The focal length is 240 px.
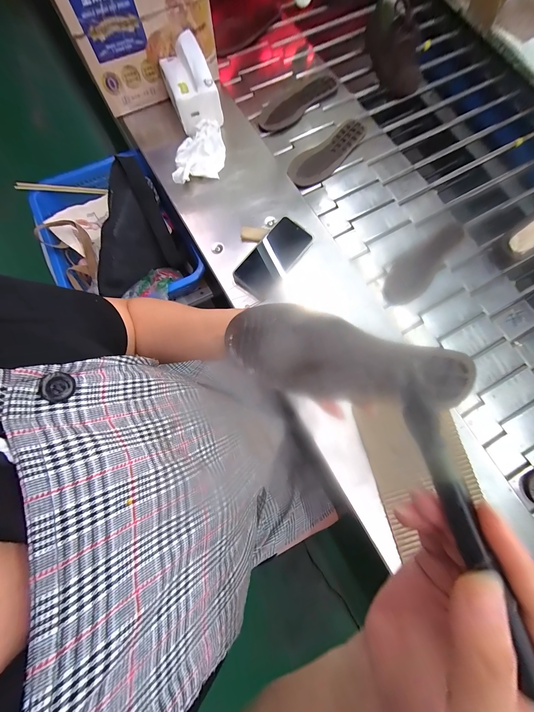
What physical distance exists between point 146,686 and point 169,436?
0.458 feet

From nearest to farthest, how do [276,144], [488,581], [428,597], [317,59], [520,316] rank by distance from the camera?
[488,581]
[428,597]
[520,316]
[276,144]
[317,59]

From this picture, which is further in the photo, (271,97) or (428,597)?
(271,97)

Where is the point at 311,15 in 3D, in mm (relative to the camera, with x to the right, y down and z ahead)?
(139, -1066, 763)

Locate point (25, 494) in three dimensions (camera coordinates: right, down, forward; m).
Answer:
(-0.127, 0.072, 0.128)

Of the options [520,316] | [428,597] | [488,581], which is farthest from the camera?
[520,316]

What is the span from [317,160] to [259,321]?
0.61 m

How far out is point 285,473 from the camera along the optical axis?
508mm

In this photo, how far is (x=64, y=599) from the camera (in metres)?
0.13

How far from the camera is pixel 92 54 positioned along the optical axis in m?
0.48

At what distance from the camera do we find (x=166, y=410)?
0.21 m

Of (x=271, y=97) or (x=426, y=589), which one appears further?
(x=271, y=97)

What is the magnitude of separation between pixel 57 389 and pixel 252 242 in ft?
1.42

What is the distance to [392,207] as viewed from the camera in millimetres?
580

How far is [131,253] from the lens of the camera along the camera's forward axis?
0.53m

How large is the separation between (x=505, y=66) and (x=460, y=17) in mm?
201

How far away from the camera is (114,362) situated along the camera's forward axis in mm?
200

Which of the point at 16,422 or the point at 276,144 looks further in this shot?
the point at 276,144

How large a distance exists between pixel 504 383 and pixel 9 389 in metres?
0.71

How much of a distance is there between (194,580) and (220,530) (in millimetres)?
34

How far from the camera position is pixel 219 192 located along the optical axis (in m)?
0.53

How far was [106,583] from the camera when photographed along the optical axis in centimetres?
14.0

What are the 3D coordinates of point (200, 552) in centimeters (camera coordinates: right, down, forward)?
(-5.0, 14.8, 18.4)
